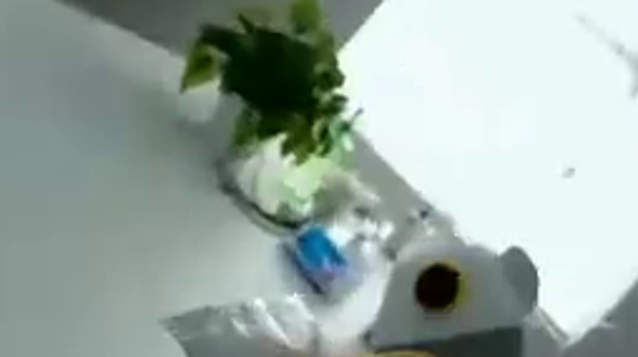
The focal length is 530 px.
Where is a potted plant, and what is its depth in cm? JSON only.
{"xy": [272, 59], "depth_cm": 107.9}
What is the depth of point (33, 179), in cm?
56.4
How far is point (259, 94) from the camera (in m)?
1.082
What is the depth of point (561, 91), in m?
2.145
